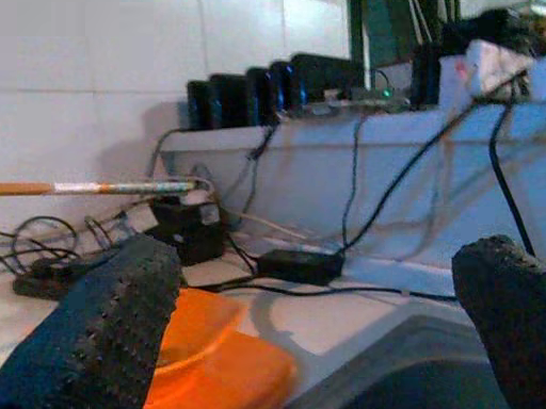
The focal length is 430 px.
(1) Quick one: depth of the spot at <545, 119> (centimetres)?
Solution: 38.7
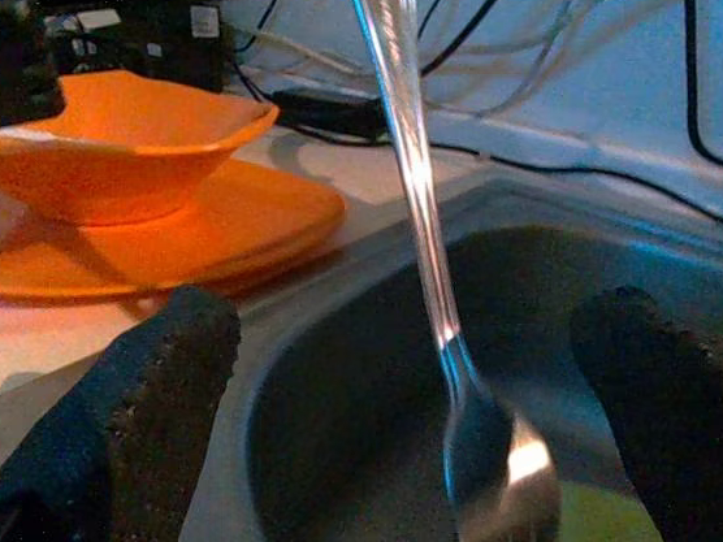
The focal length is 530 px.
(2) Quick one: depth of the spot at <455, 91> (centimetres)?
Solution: 50.4
